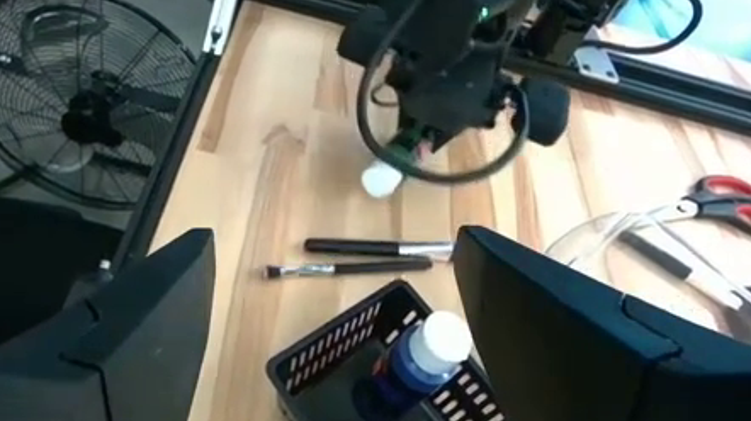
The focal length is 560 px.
Prompt: what in-plane offset gets the end effector aligned with the white cap at (440,343) in the wrist cam view
Give it in centimetres.
Response: Right 6.1 cm; down 12.8 cm

Prompt: From the wrist camera's point of view, how high or low is the black basket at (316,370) relative to the gripper's aim (centimetres)?
Response: Down 18.7 cm

Prompt: How far in front of the end effector tip, along its axis, is the white cap at (440,343) (centimetres)?
Response: 13.5 cm

